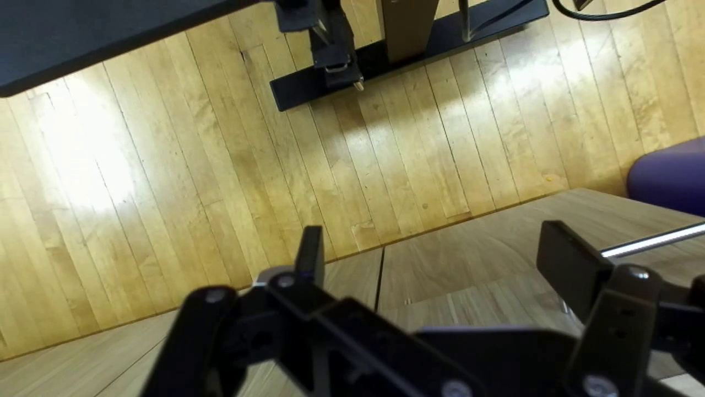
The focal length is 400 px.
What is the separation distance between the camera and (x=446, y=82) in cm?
93.1

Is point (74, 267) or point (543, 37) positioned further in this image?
point (74, 267)

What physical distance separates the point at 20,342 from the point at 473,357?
1469mm

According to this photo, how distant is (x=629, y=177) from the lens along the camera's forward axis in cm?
90.8

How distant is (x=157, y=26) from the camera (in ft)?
0.646

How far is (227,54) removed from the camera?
0.977 metres

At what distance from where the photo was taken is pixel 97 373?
69.6cm

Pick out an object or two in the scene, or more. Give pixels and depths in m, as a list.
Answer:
- flat black panel [109,33]: 0.200 m

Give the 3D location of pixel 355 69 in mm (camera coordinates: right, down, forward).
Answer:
(0, -84, 270)

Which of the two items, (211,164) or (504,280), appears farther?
(211,164)

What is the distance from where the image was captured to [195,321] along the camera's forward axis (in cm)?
9.5

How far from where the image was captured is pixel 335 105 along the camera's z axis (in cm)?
96.4

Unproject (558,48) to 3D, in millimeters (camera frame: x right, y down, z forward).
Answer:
(452, -324, 898)

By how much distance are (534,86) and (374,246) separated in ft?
1.727

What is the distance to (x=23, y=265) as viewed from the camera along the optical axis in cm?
110.5

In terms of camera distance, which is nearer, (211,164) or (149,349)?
(149,349)

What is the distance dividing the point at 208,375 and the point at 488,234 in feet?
2.328

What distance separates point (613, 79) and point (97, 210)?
130.2cm
